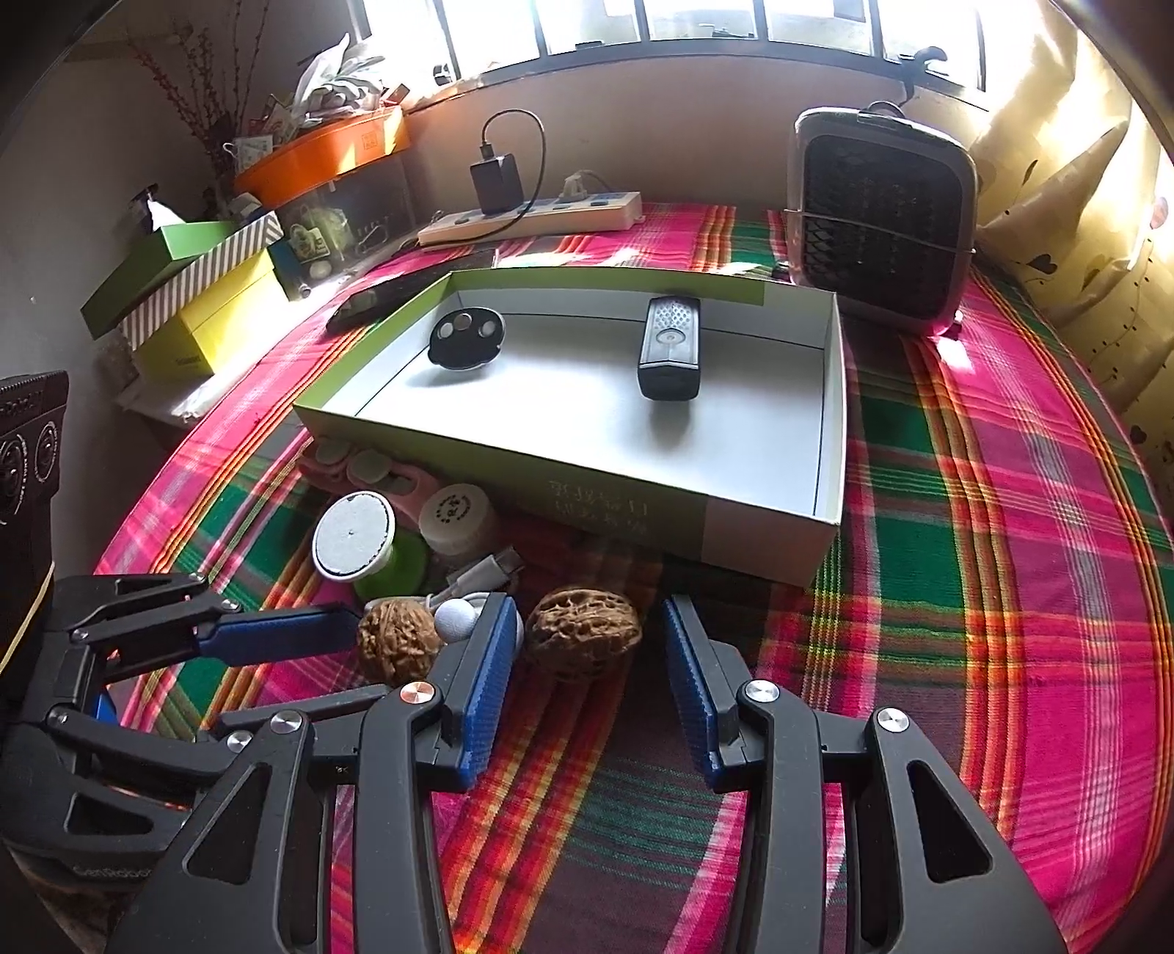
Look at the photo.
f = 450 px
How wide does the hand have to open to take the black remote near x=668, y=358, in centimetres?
Probably around 2.6 centimetres.
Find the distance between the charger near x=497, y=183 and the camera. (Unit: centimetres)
Its depth is about 40.0 centimetres.
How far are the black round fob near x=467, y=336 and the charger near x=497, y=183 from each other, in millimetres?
Roughly 294 millimetres.
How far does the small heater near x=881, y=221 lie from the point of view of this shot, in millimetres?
I'd say 173 millimetres.
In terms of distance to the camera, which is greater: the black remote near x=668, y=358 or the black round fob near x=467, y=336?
Farther: the black round fob
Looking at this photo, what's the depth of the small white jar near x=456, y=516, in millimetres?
The camera is 152 millimetres from the small white jar near x=456, y=516.
